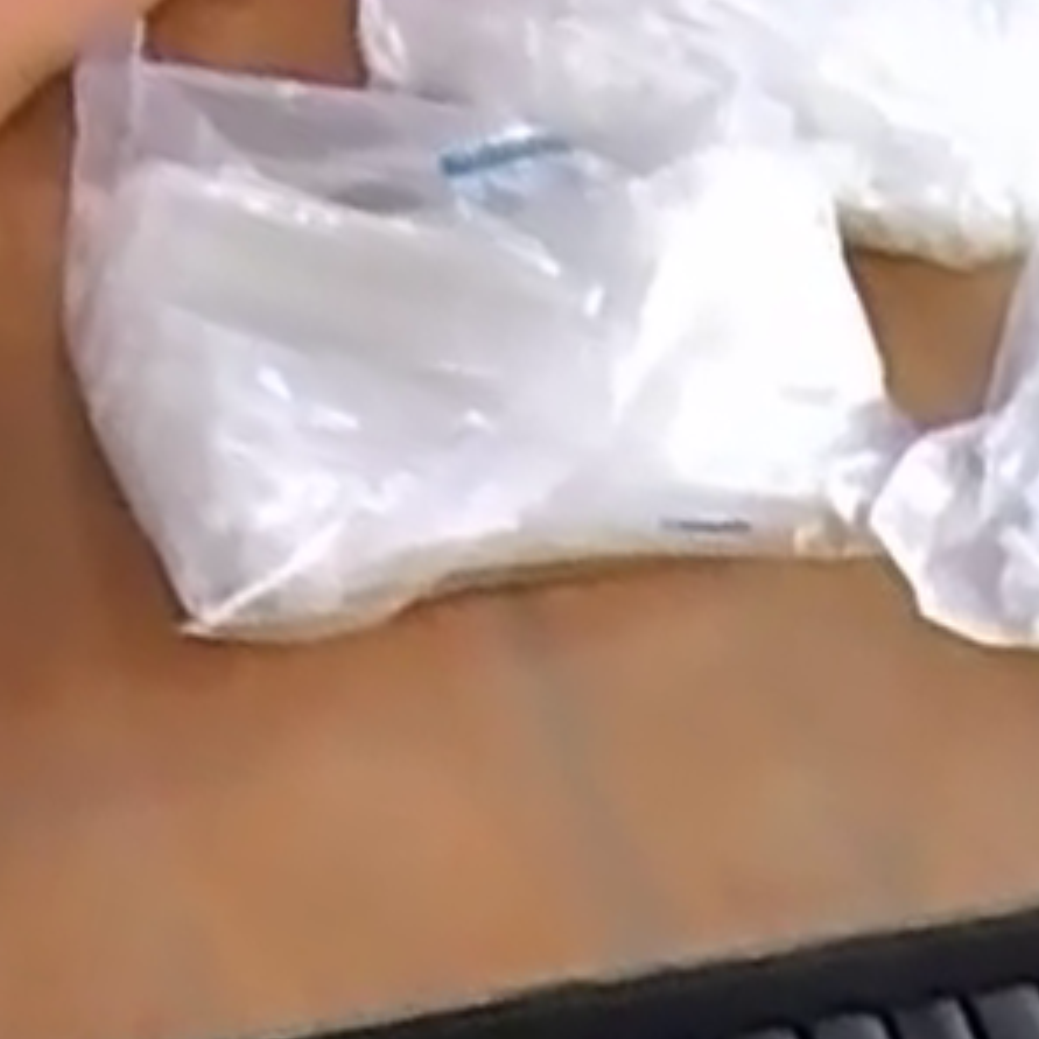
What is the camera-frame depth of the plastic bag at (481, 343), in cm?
66.4
